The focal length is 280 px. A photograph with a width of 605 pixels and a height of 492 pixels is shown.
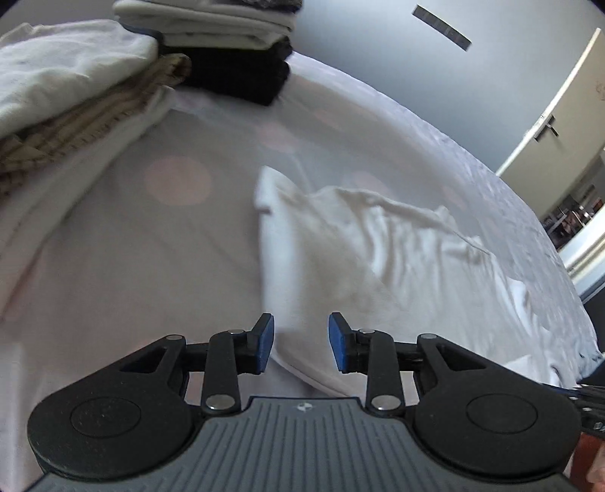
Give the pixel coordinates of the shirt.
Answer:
(340, 246)

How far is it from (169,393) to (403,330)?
0.771ft

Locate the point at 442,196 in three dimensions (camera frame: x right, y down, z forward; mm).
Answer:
(284, -118, 519)

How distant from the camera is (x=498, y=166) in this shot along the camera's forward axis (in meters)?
1.75

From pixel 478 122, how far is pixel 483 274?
1813 millimetres

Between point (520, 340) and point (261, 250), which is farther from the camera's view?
point (520, 340)

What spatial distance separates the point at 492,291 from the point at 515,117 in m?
1.96

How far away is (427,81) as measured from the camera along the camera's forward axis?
59.07 inches

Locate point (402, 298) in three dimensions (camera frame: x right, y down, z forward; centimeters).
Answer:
(10.3, 4.6, 28.0)

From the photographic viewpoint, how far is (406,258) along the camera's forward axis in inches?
12.80

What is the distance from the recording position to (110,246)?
0.587ft

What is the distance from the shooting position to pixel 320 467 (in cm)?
4.3

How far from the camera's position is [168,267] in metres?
0.19

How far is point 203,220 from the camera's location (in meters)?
0.23

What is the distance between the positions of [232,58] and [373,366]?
1.427 feet

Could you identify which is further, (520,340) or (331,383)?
(520,340)

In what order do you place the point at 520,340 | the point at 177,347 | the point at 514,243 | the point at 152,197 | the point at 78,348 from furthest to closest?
the point at 514,243 → the point at 520,340 → the point at 152,197 → the point at 78,348 → the point at 177,347

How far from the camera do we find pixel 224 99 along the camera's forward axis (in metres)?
0.39
